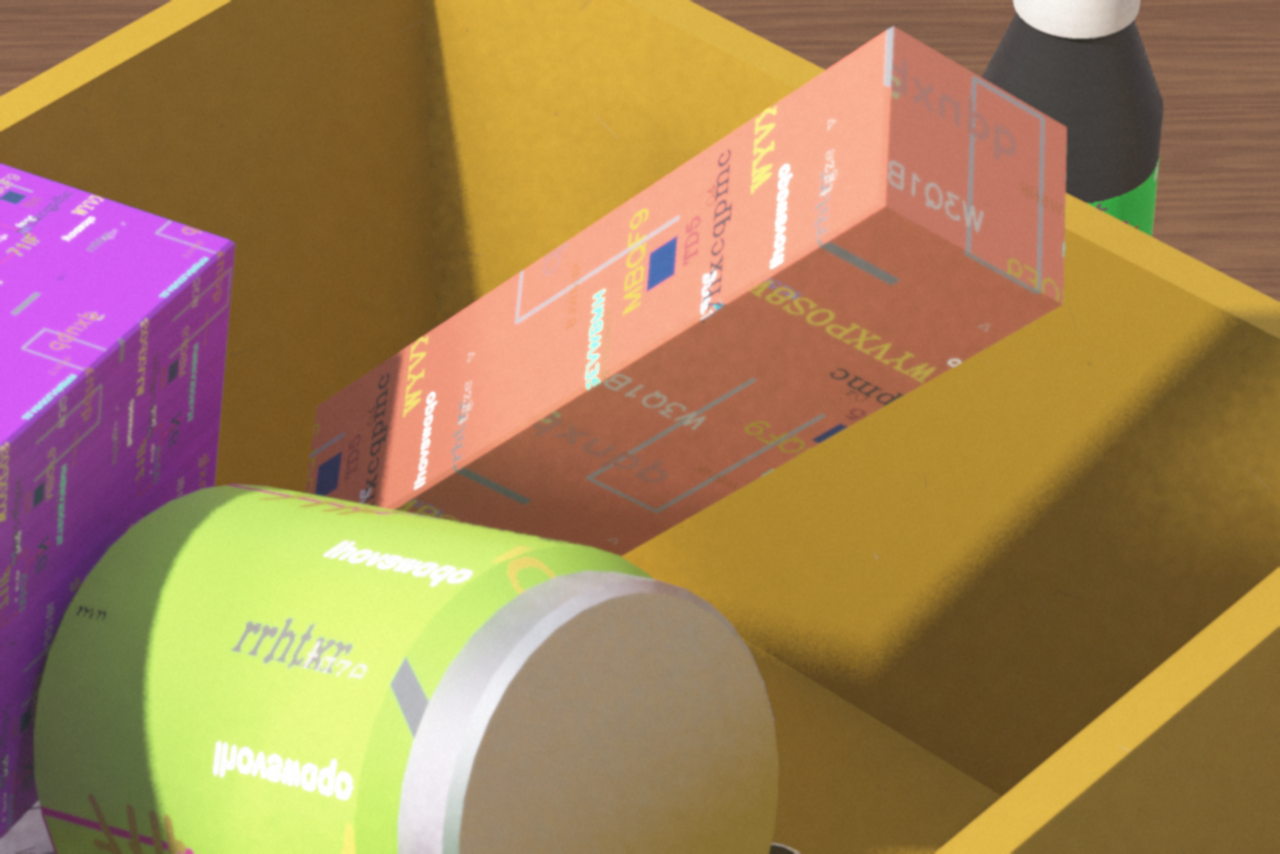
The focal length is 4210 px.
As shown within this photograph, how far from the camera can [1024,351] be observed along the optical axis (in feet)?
2.918

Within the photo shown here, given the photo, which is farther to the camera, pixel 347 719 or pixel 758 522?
pixel 758 522

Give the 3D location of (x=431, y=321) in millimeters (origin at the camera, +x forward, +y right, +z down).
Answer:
(1037, -51, -26)

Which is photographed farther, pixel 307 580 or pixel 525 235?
pixel 525 235

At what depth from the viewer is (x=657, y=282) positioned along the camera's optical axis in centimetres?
77.5

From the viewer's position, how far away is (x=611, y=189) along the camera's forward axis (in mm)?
963

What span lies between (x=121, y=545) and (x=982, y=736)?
259mm

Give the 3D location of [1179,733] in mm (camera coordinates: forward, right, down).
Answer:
(757, 97, 55)

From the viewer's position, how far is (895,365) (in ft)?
2.518

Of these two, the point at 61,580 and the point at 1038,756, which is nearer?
the point at 61,580

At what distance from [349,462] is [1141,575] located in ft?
0.577

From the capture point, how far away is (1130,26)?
100.3 centimetres

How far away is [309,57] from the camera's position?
95.6 cm

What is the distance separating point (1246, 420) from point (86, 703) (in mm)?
245

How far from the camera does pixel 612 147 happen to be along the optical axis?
3.132 ft

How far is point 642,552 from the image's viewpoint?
1025 mm

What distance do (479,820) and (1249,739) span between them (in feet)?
0.525
